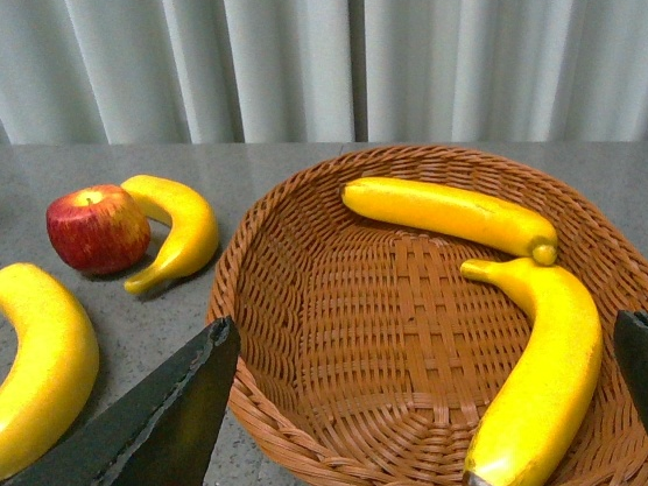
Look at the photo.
[request] remaining gripper advance to the banana near <44, 391>?
(A) 6.2 inches
(B) 3.3 inches
[reply] (B)
[request] remaining gripper advance to the apple basket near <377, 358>?
(A) 9.4 inches
(B) 5.0 inches
(C) 17.7 inches
[reply] (B)
[request] I need to point straight at the banana near <44, 391>. How much left/right, how much up/down?
(A) 7.0 inches left and 4.9 inches up
(B) 7.0 inches right and 4.9 inches down
(C) 7.0 inches left and 4.9 inches down
(D) 7.0 inches right and 4.9 inches up
[reply] (C)
[request] What's the gripper-frame vertical offset between the gripper's line and the apple basket?
(A) 5.7 inches up
(B) 5.7 inches down
[reply] (B)
